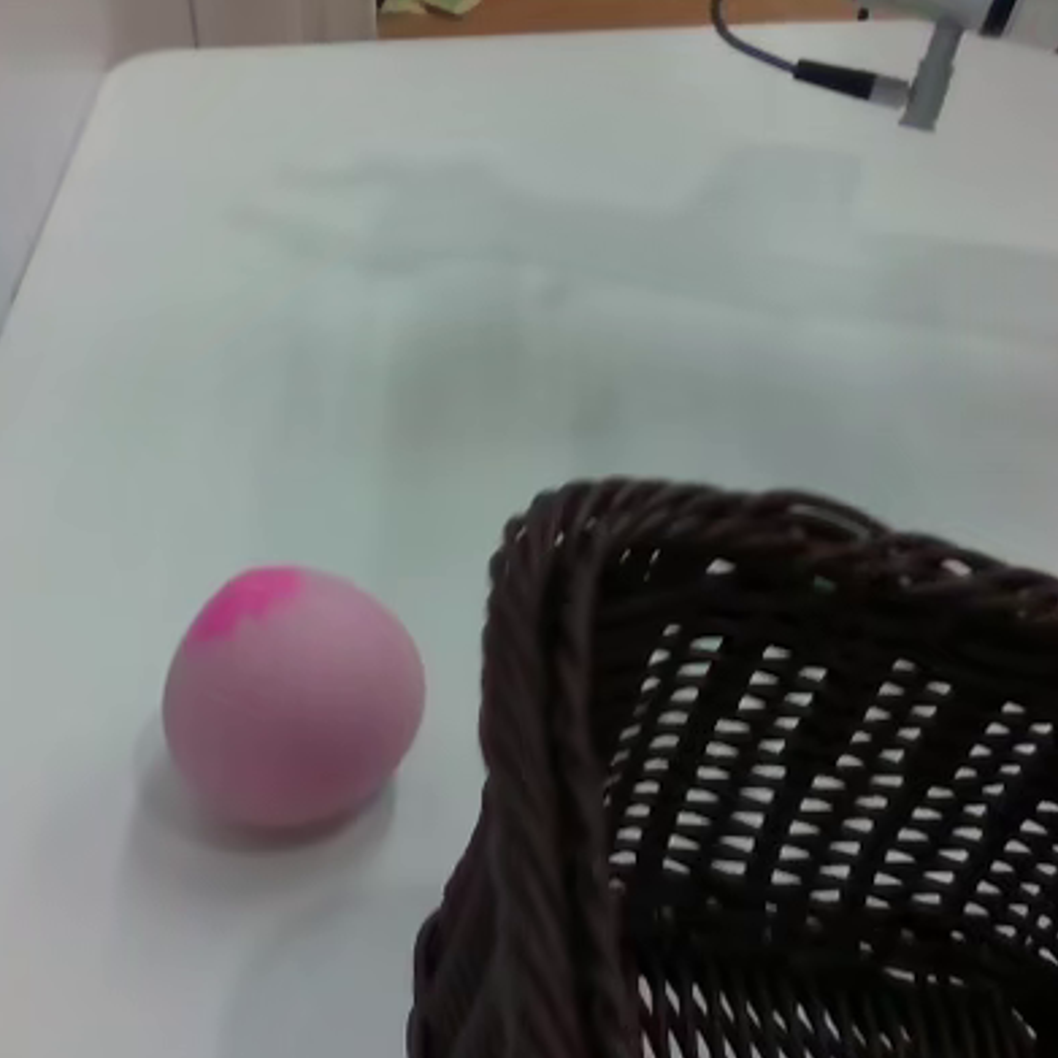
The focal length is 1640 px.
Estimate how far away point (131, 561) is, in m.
0.511
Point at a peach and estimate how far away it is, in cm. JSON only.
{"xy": [293, 699], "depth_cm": 38.6}
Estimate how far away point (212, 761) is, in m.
0.399
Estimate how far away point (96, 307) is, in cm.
62.1
